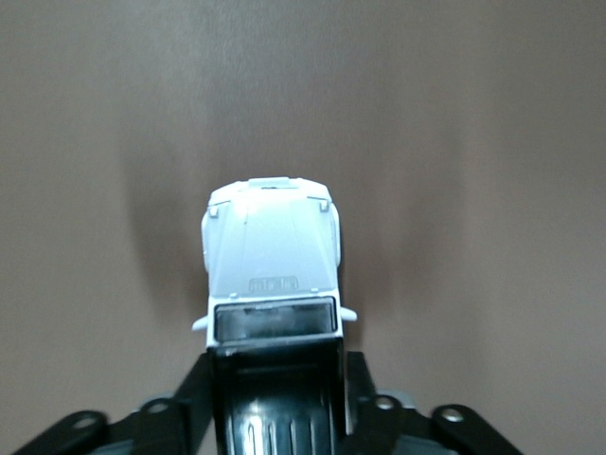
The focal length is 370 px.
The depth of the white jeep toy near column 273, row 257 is 0.135 metres.
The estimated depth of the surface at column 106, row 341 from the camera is 0.167 metres.
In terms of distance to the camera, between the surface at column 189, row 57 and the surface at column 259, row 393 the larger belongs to the surface at column 189, row 57.
